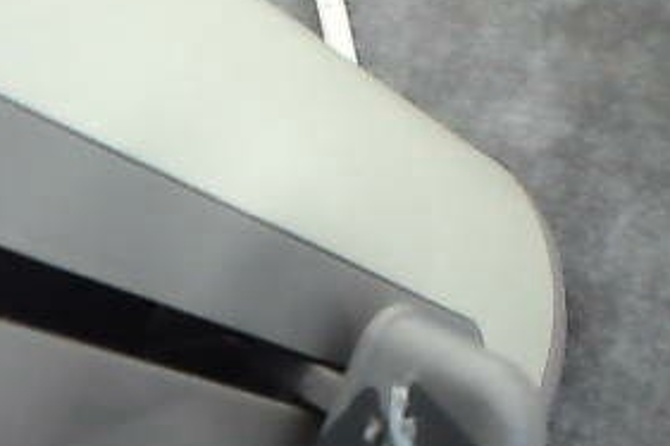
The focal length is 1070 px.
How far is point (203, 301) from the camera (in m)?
0.12
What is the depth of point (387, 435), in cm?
11.5
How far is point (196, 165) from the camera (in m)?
0.12
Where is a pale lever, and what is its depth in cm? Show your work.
Pixel: (435, 366)
Edges: (350, 354), (546, 431)
Size in the image = √((546 - 350)² + (431 - 354)²) = 211 px
Actual size ≈ 2.7 cm
Depth = focal length × actual size / size in the image = 1070 × 2.7 / 211 = 13.7 cm
